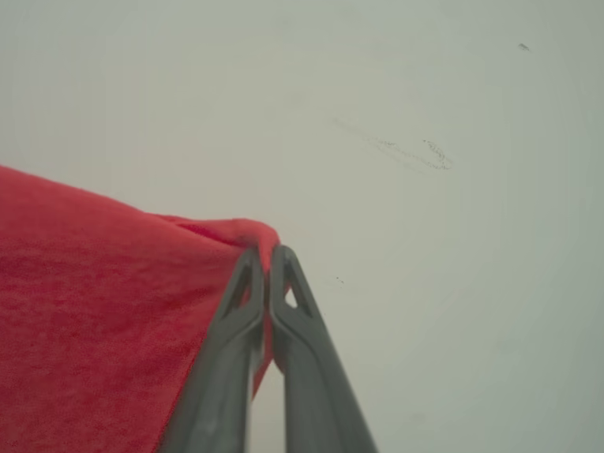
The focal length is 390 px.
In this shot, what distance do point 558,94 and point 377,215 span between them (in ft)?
0.560

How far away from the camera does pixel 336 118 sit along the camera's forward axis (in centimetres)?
31.7

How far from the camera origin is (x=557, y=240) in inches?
11.84

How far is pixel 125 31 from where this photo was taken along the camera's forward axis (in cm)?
31.1

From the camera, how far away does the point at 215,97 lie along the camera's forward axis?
314 mm

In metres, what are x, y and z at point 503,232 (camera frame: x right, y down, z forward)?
(0.156, 0.005, 0.304)

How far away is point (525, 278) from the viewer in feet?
0.986

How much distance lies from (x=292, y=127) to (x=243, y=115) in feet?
0.134

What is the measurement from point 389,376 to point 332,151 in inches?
7.45

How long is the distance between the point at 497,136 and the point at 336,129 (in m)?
0.127

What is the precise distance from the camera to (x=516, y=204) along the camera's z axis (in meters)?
0.305

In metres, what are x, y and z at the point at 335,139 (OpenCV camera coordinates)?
(0.026, -0.070, 0.315)

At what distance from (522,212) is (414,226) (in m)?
0.082

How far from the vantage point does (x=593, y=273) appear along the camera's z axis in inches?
11.74

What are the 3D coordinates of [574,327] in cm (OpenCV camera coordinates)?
(21.0, 7.8, 29.7)

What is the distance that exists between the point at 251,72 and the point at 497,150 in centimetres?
20.5

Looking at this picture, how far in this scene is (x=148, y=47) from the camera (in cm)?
31.2

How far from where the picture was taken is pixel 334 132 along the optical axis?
31.6 centimetres
